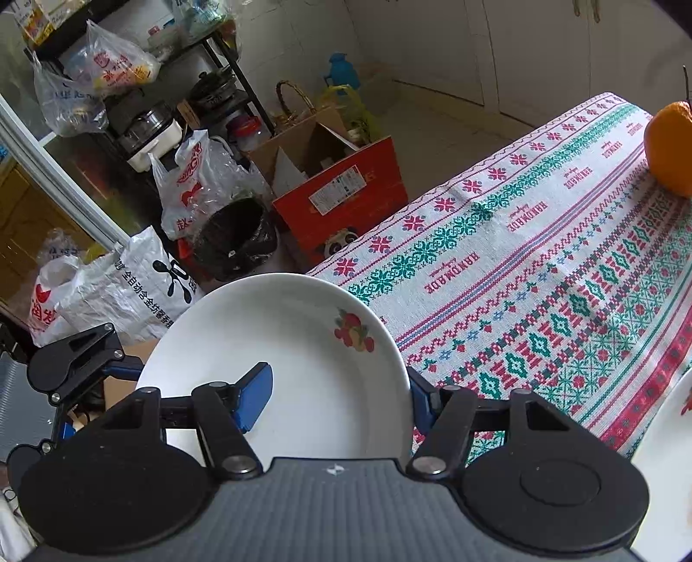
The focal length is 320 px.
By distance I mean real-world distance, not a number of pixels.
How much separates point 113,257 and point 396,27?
4.621 ft

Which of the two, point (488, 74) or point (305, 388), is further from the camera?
point (488, 74)

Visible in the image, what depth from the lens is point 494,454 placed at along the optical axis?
5.6cm

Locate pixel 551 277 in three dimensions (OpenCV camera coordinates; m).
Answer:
(0.128, -0.012, 0.160)

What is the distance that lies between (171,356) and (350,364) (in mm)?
111

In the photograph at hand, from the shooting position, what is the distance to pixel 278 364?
170 millimetres

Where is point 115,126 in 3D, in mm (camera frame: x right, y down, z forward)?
(-1005, -778, 1060)

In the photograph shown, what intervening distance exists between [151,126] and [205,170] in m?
0.322

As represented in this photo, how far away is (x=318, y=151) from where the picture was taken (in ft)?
3.000

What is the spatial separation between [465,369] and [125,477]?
155 mm

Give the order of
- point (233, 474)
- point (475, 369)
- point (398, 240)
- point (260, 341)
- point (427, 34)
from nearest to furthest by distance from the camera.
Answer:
point (233, 474) → point (475, 369) → point (260, 341) → point (398, 240) → point (427, 34)

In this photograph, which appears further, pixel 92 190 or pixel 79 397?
pixel 92 190

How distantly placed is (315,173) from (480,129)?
2.418 feet

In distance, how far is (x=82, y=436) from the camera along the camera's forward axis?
0.168 ft

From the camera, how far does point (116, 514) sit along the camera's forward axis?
35 mm

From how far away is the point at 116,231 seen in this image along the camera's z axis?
741 mm

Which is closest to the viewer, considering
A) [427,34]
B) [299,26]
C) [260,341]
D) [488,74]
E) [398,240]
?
[260,341]

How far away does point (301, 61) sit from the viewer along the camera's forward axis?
1.268 meters

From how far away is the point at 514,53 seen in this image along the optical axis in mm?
686

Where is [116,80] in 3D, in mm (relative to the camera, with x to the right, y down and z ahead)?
(-717, -708, 683)

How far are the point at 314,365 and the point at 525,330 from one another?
0.381ft

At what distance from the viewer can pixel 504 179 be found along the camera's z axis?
0.696 feet

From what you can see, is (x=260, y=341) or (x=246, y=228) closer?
(x=260, y=341)
